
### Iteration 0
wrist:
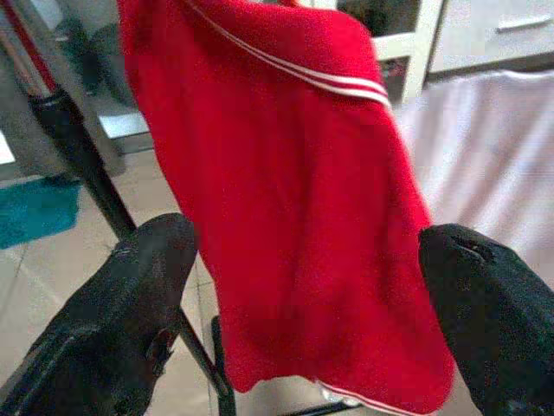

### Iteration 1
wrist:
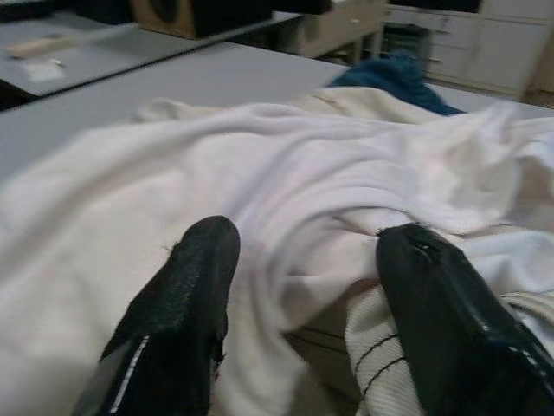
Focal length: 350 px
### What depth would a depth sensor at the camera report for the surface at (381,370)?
8.4 cm

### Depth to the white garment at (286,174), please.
14.0 cm

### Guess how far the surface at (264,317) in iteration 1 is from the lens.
10.2 cm

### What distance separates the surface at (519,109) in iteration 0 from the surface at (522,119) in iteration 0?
0.8 cm

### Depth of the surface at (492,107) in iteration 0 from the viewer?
28.3 cm

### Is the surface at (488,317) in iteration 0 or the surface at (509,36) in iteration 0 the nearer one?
the surface at (488,317) in iteration 0

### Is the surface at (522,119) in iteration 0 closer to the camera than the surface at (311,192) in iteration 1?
no

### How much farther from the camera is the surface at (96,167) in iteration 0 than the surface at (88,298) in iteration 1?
20.1 cm

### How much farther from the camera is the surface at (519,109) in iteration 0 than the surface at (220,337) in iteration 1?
19.5 cm

